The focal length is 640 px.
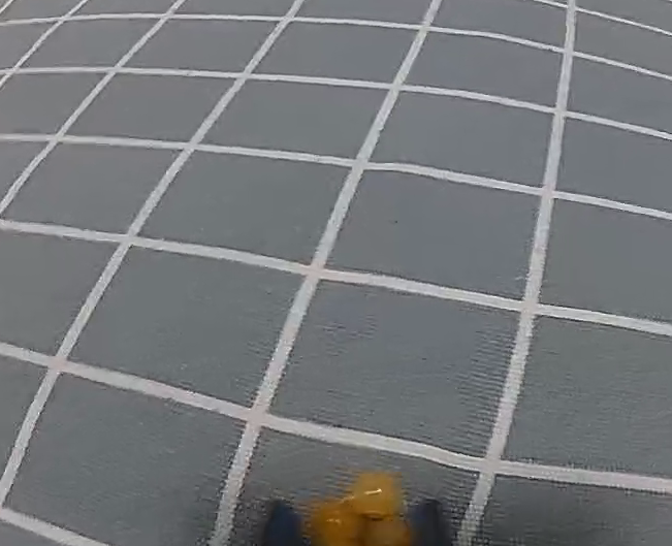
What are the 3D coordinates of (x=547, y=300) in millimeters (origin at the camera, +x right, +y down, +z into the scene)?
(48, 6, 139)

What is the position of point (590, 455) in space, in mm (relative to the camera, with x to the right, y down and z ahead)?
(51, 36, 116)

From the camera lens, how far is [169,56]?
0.212 m

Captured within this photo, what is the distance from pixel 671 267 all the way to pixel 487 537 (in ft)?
0.273

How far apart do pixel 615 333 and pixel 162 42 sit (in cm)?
18.1

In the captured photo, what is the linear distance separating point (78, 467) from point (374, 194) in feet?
0.317

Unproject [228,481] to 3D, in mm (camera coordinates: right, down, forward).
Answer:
(-21, 40, 119)

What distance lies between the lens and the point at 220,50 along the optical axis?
0.694 ft

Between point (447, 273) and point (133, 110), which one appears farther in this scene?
point (133, 110)

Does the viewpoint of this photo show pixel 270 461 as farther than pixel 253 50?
No

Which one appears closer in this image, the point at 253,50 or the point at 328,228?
the point at 328,228

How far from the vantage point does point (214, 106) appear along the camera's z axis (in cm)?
19.1

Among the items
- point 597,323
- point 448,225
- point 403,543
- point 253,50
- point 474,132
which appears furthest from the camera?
point 253,50

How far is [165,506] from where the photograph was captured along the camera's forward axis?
116 mm

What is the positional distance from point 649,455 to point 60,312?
139 millimetres

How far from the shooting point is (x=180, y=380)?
5.24 inches

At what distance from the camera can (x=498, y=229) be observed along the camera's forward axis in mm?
153

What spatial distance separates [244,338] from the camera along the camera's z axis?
0.455 feet

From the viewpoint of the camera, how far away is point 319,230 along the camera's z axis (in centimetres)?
15.6

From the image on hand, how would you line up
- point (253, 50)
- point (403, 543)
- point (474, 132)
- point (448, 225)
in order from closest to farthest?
point (403, 543), point (448, 225), point (474, 132), point (253, 50)

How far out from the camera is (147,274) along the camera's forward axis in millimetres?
152

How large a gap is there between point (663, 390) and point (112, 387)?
0.121 m

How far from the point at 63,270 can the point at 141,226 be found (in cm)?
2.4
